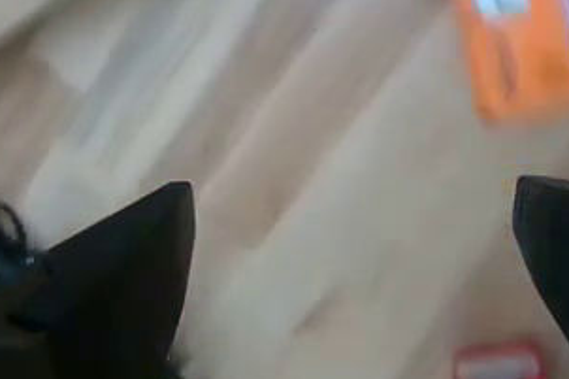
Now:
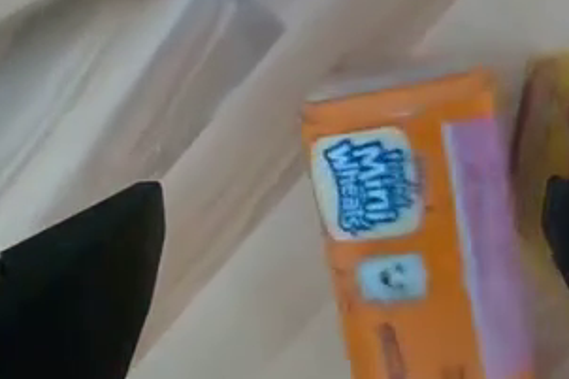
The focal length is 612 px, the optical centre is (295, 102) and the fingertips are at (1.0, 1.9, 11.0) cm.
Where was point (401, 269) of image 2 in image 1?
out of view
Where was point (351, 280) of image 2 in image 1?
[469, 1]
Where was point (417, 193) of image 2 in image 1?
out of view
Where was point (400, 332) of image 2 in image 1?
[509, 39]
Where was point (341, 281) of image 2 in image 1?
[465, 6]
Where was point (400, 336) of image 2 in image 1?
[510, 43]
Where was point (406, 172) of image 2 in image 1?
out of view
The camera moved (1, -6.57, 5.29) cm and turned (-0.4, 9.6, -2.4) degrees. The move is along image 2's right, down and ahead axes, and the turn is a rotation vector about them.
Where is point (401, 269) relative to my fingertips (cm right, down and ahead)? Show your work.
Match in image 1: out of view, so can't triangulate
Estimated depth: about 12.7 cm
Right of the camera = (x - centre x) * depth / focal length = (401 - 295) * 12.7 / 612 = 2.2 cm
Down from the camera = (y - centre y) * depth / focal length = (269 - 102) * 12.7 / 612 = 3.5 cm
Offset = (right, down, depth) - fingertips = (2.2, 3.5, 12.7) - (1.0, 1.9, 11.0) = (1.2, 1.6, 1.7) cm
Is that point where the fingertips would close? no
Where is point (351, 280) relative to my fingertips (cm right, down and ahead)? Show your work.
Match in image 1: (469, 1)
Lens distortion: small
With the camera's turn undone = (469, 1) rotated by (0.4, -9.6, 2.4) degrees = (366, 5)
Shift in y = 5 - 280 = -275 px
Pixels from centre = 5 - 102 = -97 px
Depth = (focal length * move down - pixels from centre * move ahead) / shift = (612 * (-6.57) - (-97) * 5.29) / (-275) = (-4020.84 - (-513.13)) / (-275) = -3507.71 / (-275) = 12.8 cm
Right of the camera = (x - centre x) * depth / focal length = (351 - 295) * 12.8 / 612 = 1.2 cm
Down from the camera = (y - centre y) * depth / focal length = (280 - 102) * 12.8 / 612 = 3.7 cm
Offset = (right, down, depth) - fingertips = (1.2, 3.7, 12.8) - (1.0, 1.9, 11.0) = (0.2, 1.8, 1.8) cm
Is that point where the fingertips would close? no
